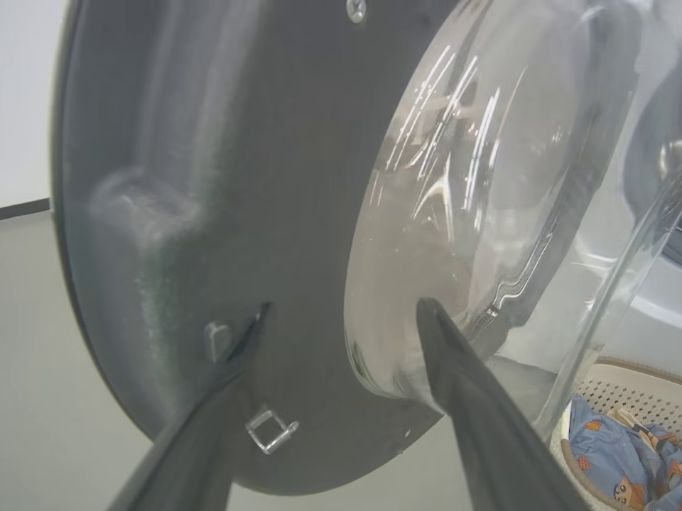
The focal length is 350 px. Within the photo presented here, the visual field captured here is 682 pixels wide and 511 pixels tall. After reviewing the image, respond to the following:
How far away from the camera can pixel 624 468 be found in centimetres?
44.9

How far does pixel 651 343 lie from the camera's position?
47.6 cm

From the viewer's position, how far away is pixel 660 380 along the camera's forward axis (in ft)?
1.596

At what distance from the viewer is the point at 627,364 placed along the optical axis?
50.6cm

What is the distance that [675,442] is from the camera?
0.476 m

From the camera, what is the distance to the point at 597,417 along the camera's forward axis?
0.484 metres

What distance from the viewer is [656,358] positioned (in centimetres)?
48.4

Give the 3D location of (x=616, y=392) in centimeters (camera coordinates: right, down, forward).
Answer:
(42.6, 21.4, 52.5)

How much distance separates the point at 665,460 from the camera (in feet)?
1.468

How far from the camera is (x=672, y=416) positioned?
1.621 ft
